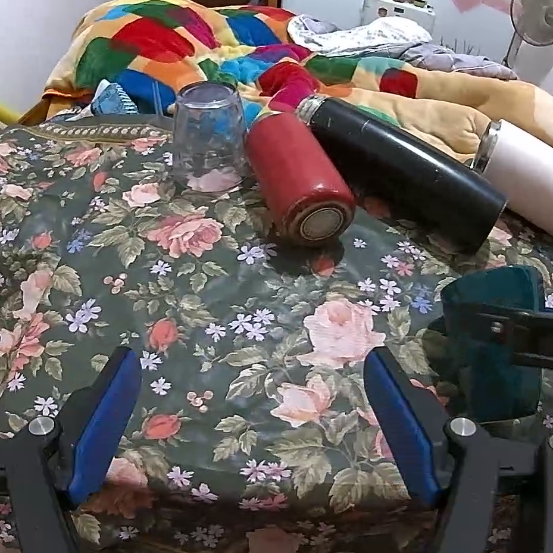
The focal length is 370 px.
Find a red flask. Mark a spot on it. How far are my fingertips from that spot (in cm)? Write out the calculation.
Where the fingertips would meet: at (252, 353), depth ≈ 13.1 cm
Red flask: at (300, 184), depth ≈ 24.6 cm
Ahead = object depth - fingertip depth = 24.6 - 13.1 = 11.5 cm
Right of the fingertips ≈ 3.3 cm
Down from the fingertips ≈ -8.5 cm
Straight-line distance = √(ahead² + right² + down²) = √(11.5² + 3.3² + (-8.5)²) = 14.7 cm
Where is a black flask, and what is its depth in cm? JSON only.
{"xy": [402, 172], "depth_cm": 28.0}
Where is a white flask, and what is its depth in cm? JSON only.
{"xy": [536, 178], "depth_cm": 27.1}
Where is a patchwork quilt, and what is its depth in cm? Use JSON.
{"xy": [193, 41], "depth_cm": 69.9}
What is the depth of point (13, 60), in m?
1.137
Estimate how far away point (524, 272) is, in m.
0.172
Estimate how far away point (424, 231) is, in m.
0.299
